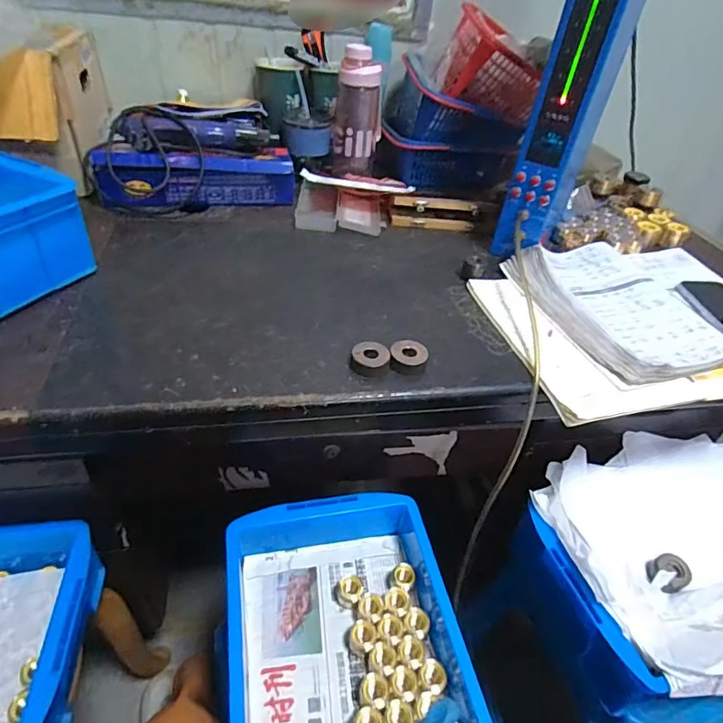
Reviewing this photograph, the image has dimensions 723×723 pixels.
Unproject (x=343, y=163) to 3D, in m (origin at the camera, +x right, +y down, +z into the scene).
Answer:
(-0.031, -0.351, 0.857)

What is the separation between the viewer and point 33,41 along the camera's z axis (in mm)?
631

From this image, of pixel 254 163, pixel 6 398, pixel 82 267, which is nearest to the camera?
pixel 6 398

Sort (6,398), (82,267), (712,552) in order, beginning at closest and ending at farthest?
(6,398), (82,267), (712,552)

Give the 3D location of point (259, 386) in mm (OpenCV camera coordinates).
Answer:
(-100, 25, 474)

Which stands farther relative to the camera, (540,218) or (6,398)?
(540,218)

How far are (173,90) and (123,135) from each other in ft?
0.67

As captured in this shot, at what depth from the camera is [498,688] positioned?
811 mm

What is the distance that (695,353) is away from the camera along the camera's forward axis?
0.56 m

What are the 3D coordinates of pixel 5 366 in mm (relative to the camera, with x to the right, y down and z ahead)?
(-338, 4, 460)

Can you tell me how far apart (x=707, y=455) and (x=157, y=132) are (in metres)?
0.93

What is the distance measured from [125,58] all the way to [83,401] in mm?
661

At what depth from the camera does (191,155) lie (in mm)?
712

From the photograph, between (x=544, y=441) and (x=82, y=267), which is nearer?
(x=82, y=267)

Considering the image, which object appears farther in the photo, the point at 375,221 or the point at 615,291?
the point at 375,221

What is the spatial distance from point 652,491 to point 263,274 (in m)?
0.61

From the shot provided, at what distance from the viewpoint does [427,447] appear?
2.203 feet

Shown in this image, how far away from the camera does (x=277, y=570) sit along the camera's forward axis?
620 mm

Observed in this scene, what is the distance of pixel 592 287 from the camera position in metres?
0.68

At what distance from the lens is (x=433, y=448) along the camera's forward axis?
67.5 cm

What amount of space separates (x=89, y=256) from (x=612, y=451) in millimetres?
734

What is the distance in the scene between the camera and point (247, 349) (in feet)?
1.68

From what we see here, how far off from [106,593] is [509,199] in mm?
819
